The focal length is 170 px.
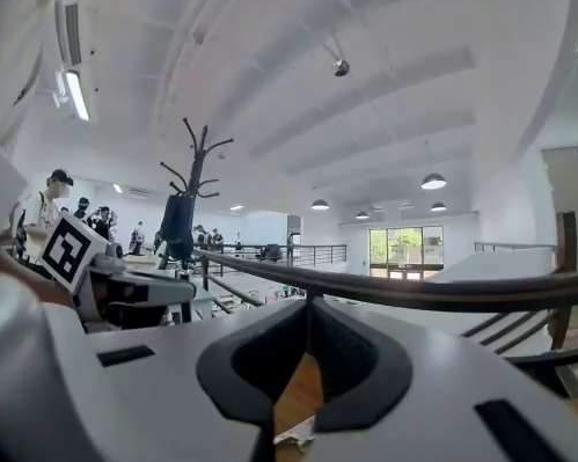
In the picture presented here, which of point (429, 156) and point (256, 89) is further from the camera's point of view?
point (429, 156)

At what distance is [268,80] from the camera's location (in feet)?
8.088

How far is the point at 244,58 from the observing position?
2020mm

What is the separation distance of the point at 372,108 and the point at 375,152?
1540mm

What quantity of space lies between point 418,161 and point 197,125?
6.153 meters

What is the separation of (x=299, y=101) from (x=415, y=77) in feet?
7.339

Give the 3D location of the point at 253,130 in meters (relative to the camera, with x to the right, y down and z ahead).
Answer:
(-0.973, -2.540, 4.057)

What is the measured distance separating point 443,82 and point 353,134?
2.316 metres

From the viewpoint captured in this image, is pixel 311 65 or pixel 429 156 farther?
pixel 429 156

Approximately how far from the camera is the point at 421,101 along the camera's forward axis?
2.271 metres

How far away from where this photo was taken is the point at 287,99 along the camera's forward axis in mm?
2962

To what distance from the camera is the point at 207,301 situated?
122.9 centimetres

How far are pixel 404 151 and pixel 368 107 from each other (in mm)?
1863

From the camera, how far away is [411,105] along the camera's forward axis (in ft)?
8.051

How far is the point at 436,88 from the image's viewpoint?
1877 millimetres

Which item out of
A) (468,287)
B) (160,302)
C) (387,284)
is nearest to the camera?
(160,302)

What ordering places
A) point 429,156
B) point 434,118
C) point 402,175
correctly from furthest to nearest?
1. point 402,175
2. point 429,156
3. point 434,118

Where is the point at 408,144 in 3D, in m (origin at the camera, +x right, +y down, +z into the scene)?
(2.999, -2.201, 3.506)

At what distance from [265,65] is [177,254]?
3.076 metres

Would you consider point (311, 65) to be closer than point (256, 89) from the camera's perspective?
Yes

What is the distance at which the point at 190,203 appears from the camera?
32.86 inches

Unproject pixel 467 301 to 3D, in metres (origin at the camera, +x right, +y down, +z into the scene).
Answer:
(0.419, 0.184, 0.283)

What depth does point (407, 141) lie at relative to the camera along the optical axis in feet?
11.255
